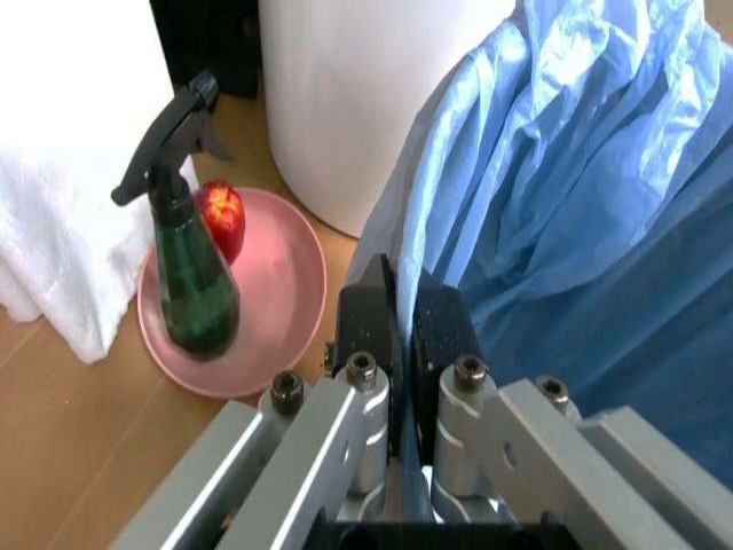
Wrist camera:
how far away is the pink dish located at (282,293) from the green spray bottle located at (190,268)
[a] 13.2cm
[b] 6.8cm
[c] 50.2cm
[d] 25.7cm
[a]
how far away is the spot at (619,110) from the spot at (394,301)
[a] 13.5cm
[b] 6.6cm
[a]
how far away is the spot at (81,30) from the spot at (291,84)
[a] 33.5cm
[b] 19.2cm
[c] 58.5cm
[b]
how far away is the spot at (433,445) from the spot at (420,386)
1.4cm
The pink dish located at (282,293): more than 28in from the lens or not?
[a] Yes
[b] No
[b]
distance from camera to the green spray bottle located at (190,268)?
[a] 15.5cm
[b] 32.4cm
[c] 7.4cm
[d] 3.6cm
[b]
